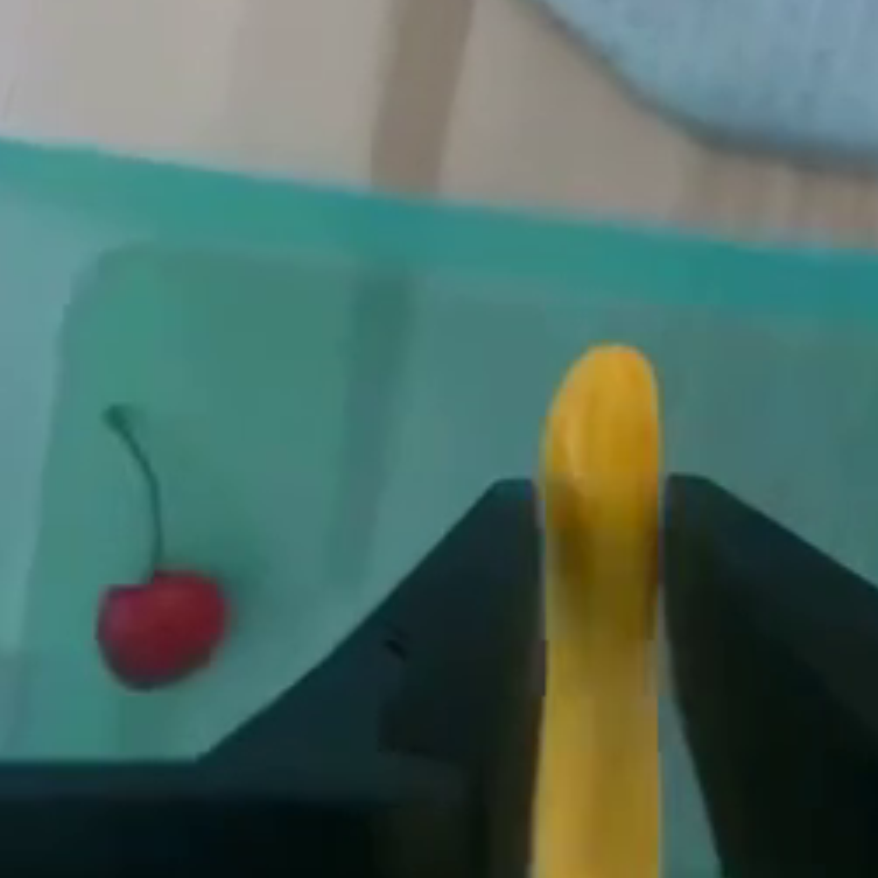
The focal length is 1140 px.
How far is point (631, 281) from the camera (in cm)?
19.9
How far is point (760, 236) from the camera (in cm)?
19.5
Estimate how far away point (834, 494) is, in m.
0.192
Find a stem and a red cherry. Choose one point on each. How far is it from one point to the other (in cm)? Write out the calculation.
Stem: at (113, 418), depth ~ 21.7 cm
Red cherry: at (159, 631), depth ~ 19.7 cm
Difference in the image plane ~ 3.8 cm
Depth difference = 21.7 - 19.7 = 2.0 cm
Straight-line distance = sqrt(difference in the image plane**2 + depth difference**2) = sqrt(3.8**2 + 2.0**2) = 4.3 cm
